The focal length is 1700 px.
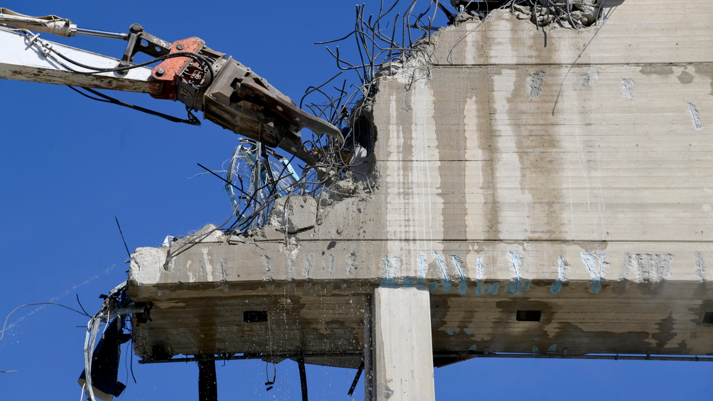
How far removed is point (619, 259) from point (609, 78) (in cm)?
260

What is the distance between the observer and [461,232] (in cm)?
1767

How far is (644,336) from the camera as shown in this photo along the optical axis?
20453 millimetres

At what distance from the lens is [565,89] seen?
1895 cm

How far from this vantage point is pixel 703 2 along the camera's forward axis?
19.8 metres

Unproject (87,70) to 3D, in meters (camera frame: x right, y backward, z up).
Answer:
(-2.98, -18.86, 1.44)

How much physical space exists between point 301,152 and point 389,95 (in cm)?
140

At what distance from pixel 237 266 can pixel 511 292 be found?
2850 millimetres

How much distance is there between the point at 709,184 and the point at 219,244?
17.1ft

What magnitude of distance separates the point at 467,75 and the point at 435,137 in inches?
40.2

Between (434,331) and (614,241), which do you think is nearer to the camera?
(614,241)

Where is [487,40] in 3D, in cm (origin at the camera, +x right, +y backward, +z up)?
(150, -1947, 183)

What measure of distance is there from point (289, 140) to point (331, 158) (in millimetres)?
528

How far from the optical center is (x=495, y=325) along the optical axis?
20094mm

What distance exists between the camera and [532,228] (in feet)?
58.1

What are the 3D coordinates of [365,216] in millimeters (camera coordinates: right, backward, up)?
(98, -17797, -167)

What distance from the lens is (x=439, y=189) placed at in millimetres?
18016

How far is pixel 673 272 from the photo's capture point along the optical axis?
17.3 meters

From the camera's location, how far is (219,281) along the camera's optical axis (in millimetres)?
17500
